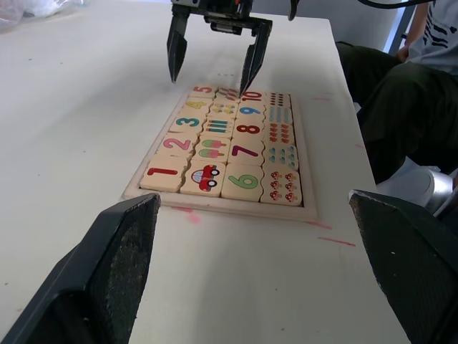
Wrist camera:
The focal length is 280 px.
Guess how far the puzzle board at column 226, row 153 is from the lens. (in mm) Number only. 232
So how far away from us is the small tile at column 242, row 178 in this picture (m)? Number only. 0.208
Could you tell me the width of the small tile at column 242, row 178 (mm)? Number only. 26
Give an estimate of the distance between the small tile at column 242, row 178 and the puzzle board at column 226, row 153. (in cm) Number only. 3.3
